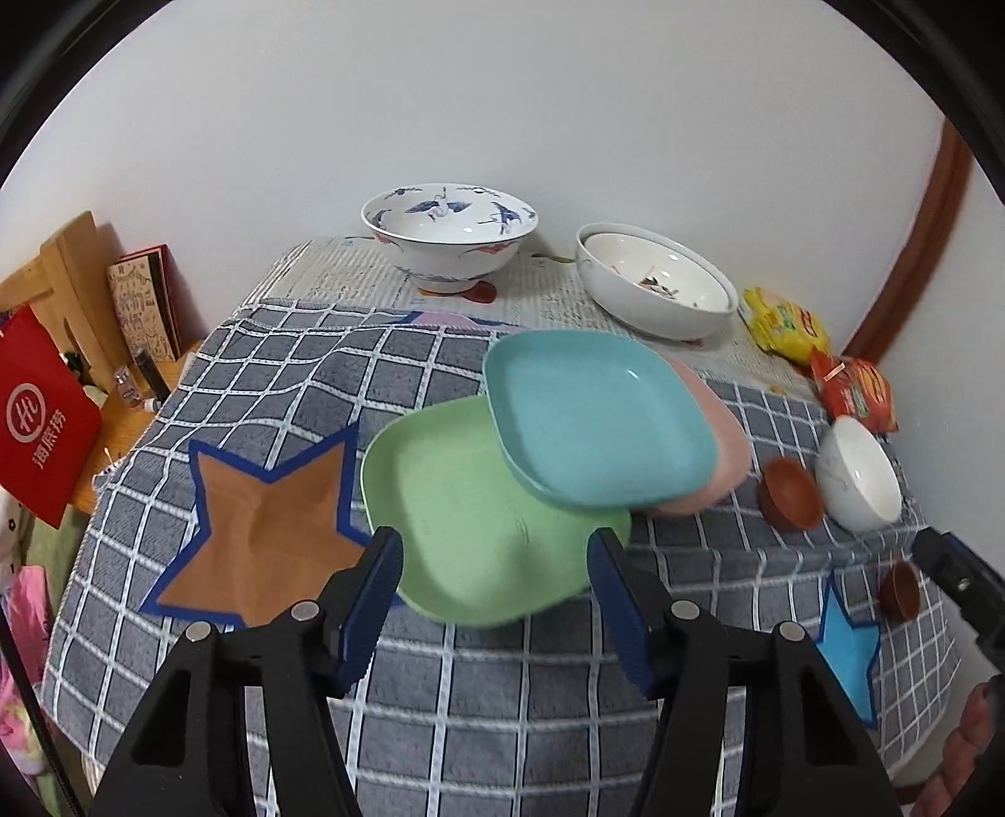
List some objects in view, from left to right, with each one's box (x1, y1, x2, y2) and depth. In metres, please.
1. white bowl: [361, 183, 538, 294]; 0.417 m
2. green plate: [361, 396, 631, 627]; 0.220 m
3. blue plate: [483, 330, 718, 508]; 0.250 m
4. white bowl: [576, 223, 739, 341]; 0.438 m
5. pink plate: [651, 351, 752, 516]; 0.261 m
6. yellow snack bag: [739, 287, 830, 366]; 0.387 m
7. brown cup: [758, 457, 824, 532]; 0.260 m

